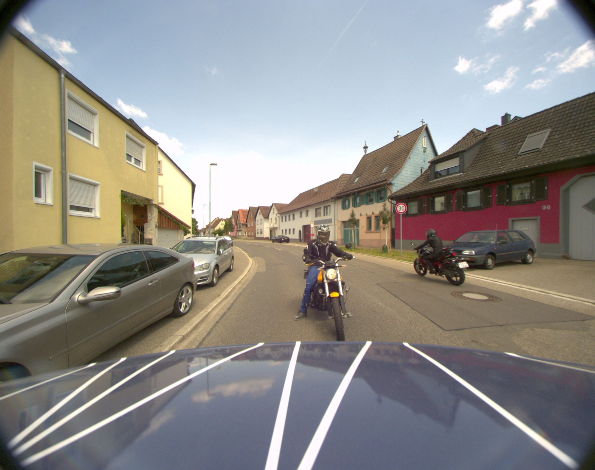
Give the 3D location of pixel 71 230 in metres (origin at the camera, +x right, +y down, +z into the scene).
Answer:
(-7.71, -0.22, 7.09)

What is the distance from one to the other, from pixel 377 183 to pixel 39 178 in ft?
66.9

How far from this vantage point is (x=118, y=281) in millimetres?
2846

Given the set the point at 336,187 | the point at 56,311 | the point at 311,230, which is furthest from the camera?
the point at 311,230

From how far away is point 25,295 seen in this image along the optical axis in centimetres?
287

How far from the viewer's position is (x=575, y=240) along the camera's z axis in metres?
9.26

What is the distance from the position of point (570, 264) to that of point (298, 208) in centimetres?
2988

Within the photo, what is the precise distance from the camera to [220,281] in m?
7.65

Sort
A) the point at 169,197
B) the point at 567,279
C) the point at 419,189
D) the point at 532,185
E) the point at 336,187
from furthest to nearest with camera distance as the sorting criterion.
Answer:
the point at 336,187 > the point at 169,197 > the point at 419,189 > the point at 532,185 > the point at 567,279

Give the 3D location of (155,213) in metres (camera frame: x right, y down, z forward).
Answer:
(-8.35, -1.41, 12.20)

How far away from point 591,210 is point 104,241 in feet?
66.6

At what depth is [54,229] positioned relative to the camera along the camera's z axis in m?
6.55

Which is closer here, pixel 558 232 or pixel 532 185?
pixel 558 232

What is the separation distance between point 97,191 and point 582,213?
66.2 feet

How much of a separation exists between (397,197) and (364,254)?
589cm

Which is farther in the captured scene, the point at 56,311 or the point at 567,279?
the point at 567,279

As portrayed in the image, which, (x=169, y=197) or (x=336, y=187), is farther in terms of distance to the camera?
(x=336, y=187)

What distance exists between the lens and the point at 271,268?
10.7m

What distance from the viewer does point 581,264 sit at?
28.2 feet

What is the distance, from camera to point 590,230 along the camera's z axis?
8.88m

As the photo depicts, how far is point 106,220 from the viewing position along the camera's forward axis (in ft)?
28.2

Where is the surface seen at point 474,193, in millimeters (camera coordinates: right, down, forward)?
(10699, -2663, 12719)

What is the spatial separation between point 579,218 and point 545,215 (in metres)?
1.00
